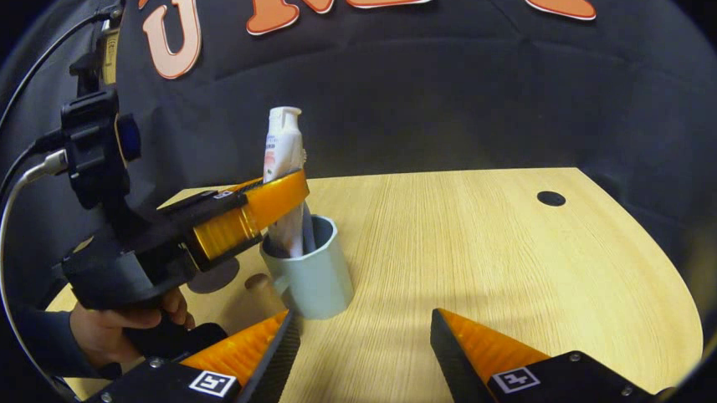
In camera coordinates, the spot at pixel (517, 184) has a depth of 47.2 centimeters.
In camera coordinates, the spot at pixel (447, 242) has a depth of 37.3 centimeters.
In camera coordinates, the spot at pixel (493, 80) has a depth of 42.1 centimeters.
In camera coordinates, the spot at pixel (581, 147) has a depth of 45.3 centimeters.
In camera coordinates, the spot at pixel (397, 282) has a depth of 32.3 centimeters.
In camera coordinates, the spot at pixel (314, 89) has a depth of 49.3 centimeters.
